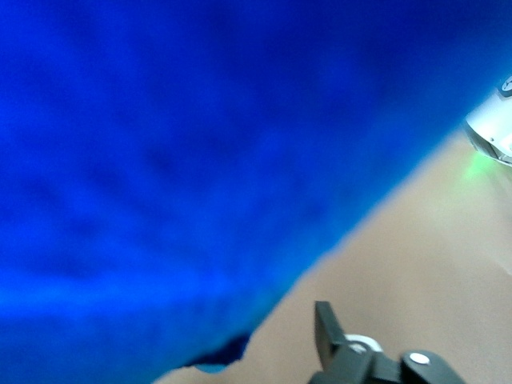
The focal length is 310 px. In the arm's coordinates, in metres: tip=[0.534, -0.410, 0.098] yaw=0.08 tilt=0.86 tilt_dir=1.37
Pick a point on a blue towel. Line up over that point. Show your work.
Blue towel: at (194, 146)
Spot straight below the gripper: (219, 342)
Error right in the picture ≈ -0.039 m
Error up in the picture ≈ 0.066 m
Picture right, in the arm's axes = (cos(yaw), sin(yaw)) = (cos(0.08), sin(0.08)) = (0.997, 0.080)
Picture up, in the arm's axes = (-sin(yaw), cos(yaw)) = (-0.080, 0.997)
Move = error right × picture right + error up × picture up = -0.039 × (0.997, 0.080) + 0.066 × (-0.080, 0.997) = (-0.044, 0.063) m
Target = tip + move = (0.534, -0.410) + (-0.044, 0.063) = (0.490, -0.347) m
Distance to move = √((-0.044)² + 0.063²) = 0.077 m
Lined up before moving (within 0.02 m)? 0.077 ≥ 0.02, so no
